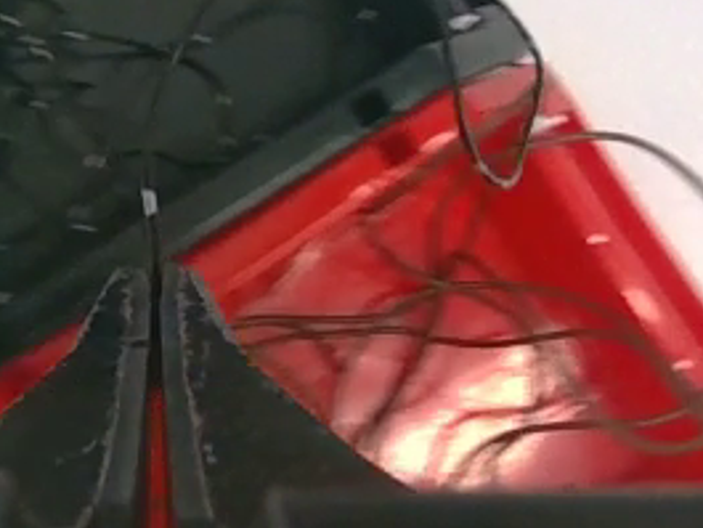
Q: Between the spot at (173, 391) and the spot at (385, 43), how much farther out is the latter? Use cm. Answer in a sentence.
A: Along the optical axis, the spot at (385, 43) lies beyond the spot at (173, 391) by 17.8 centimetres.
